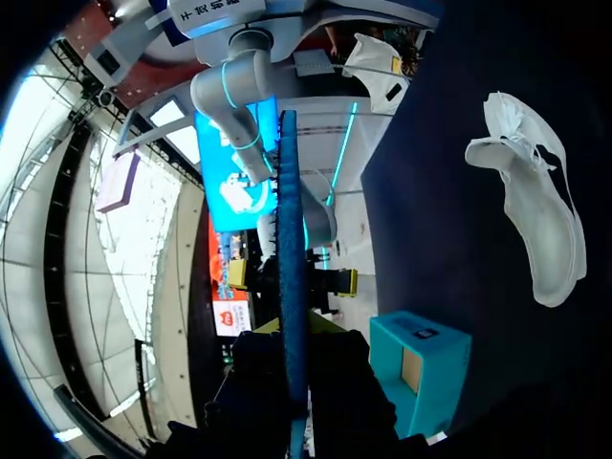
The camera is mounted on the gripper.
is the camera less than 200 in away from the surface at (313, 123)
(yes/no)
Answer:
Yes.
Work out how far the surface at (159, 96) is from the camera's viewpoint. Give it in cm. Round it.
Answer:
About 171 cm.
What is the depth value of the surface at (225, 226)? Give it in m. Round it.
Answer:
About 1.59 m.
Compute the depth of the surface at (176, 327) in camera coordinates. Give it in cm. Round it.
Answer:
About 415 cm.
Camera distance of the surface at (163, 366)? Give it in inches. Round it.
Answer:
About 144 in.
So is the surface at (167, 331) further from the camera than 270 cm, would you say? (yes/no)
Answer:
Yes.
